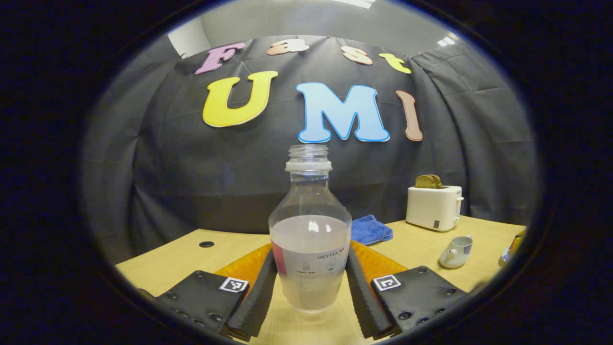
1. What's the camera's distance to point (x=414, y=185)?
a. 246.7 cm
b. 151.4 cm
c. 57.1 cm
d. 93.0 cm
c. 57.1 cm
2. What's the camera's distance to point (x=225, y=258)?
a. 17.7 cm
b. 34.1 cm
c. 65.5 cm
b. 34.1 cm
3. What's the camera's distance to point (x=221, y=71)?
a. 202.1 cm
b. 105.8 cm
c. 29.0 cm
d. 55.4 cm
d. 55.4 cm
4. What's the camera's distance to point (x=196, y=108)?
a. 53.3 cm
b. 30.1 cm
a. 53.3 cm
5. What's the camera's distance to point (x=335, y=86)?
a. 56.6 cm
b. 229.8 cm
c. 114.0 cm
a. 56.6 cm
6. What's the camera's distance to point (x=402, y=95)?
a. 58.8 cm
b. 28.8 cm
a. 58.8 cm
